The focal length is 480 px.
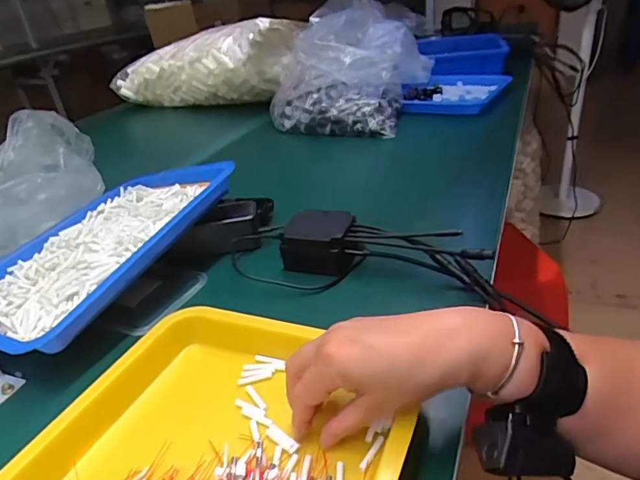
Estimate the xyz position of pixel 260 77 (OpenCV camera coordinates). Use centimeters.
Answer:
(-14.9, -40.7, 120.3)

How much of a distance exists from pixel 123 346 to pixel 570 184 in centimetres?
203.8

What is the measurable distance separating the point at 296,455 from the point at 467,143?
953 mm

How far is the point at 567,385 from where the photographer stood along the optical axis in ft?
1.055

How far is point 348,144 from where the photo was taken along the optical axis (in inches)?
41.00

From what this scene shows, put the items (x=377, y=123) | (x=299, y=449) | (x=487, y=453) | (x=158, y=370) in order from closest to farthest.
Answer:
1. (x=487, y=453)
2. (x=299, y=449)
3. (x=158, y=370)
4. (x=377, y=123)

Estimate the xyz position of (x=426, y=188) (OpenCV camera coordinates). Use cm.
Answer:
(27.7, -13.4, 124.2)

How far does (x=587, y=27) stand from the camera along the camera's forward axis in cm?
160.8

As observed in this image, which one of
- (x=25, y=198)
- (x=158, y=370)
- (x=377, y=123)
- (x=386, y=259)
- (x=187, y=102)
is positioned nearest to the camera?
(x=158, y=370)

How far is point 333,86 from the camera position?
1036 millimetres

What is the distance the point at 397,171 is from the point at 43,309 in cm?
85.3

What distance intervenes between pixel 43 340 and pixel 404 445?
33.7cm

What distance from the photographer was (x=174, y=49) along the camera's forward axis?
1375mm

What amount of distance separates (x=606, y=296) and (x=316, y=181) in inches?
43.17

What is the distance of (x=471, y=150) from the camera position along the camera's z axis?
116.6 cm

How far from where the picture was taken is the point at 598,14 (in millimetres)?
1707

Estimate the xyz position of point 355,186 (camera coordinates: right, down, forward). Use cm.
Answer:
(8.9, -13.6, 121.5)

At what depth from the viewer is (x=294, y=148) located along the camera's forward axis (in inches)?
44.47

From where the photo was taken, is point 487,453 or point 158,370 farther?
point 158,370

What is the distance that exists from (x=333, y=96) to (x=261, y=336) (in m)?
0.719

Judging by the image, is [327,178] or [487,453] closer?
[487,453]

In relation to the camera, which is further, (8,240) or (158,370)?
(8,240)

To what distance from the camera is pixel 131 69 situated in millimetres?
1422
